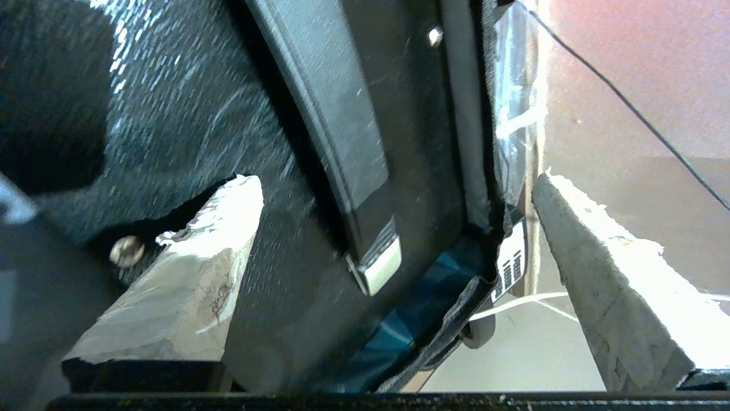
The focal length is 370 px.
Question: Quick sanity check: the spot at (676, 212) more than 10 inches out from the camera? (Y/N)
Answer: Y

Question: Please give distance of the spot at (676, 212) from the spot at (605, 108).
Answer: 5.9 inches

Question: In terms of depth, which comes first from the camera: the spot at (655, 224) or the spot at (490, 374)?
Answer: the spot at (655, 224)

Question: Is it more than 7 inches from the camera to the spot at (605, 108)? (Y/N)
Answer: Y

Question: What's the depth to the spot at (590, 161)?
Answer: 18.2 inches

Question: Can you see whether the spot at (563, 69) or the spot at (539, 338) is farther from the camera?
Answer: the spot at (539, 338)

